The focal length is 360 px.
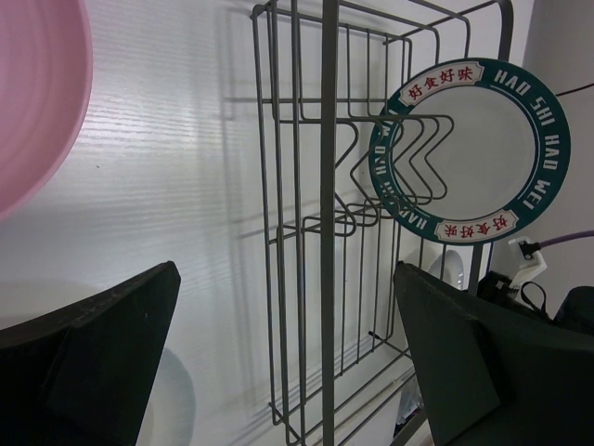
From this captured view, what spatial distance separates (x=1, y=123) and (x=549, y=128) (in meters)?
0.40

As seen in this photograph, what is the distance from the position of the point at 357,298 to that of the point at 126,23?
1.170ft

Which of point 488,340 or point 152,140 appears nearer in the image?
point 488,340

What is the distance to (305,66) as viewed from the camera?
1.020 ft

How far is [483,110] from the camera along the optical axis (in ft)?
1.12

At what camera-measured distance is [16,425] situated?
66 mm

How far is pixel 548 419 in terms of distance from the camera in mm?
61

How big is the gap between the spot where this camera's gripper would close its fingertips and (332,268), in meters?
0.08

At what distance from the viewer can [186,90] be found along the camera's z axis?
245mm

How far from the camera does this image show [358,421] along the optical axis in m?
0.52

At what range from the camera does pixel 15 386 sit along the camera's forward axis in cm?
6.4

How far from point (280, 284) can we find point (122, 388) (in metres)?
0.24

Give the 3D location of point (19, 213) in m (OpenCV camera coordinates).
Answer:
(-0.152, -0.005, 0.194)

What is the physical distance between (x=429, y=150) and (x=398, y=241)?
0.14 metres

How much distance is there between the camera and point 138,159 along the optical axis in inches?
9.14

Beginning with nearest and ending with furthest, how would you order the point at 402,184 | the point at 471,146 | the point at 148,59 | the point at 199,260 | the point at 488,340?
the point at 488,340, the point at 148,59, the point at 199,260, the point at 471,146, the point at 402,184

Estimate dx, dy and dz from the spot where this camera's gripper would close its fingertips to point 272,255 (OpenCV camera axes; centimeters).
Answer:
(-1.9, 1.1, 18.2)

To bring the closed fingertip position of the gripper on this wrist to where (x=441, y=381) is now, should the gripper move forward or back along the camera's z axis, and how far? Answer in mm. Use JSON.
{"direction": "back", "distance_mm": 49}

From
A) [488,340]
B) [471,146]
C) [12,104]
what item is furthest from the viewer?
[471,146]

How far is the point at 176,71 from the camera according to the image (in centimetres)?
23.7

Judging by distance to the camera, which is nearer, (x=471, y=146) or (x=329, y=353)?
(x=329, y=353)

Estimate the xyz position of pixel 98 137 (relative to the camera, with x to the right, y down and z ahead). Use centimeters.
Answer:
(-12.0, -5.1, 21.4)

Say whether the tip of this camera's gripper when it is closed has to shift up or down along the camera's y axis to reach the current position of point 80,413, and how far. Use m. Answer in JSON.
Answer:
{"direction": "down", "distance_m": 0.025}

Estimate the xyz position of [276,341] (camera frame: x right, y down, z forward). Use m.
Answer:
(-0.024, 0.117, 0.359)

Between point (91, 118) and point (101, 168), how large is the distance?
0.03 meters

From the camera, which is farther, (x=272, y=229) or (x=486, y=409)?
(x=272, y=229)

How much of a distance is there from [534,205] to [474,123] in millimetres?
96
